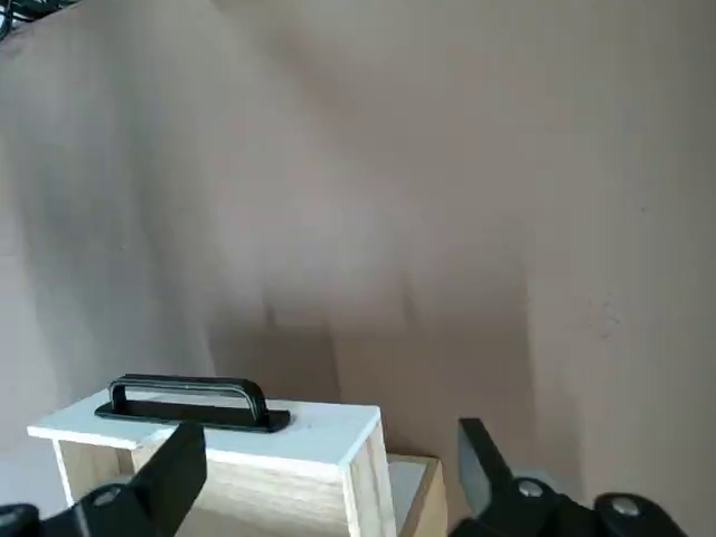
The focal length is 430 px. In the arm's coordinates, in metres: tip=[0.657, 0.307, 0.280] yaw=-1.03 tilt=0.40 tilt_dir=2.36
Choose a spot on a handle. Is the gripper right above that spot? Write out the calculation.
Handle: at (191, 402)
Where the gripper would land: (463, 270)
Offset right in the picture: about -0.205 m
Offset up in the picture: about -0.103 m
Picture right, in the arm's axes = (cos(yaw), sin(yaw)) = (cos(-1.03), sin(-1.03)) = (0.515, -0.857)
Picture up, in the arm's axes = (-sin(yaw), cos(yaw)) = (0.857, 0.515)
Move = offset right * picture right + offset up * picture up = -0.205 * (0.515, -0.857) + (-0.103) * (0.857, 0.515) = (-0.194, 0.123) m
Target = tip + move = (0.657, 0.307) + (-0.194, 0.123) = (0.463, 0.430) m
Length of the move = sqrt((-0.194)^2 + 0.123^2) = 0.230 m
Lined up (within 0.02 m)? 0.230 >= 0.02, so no
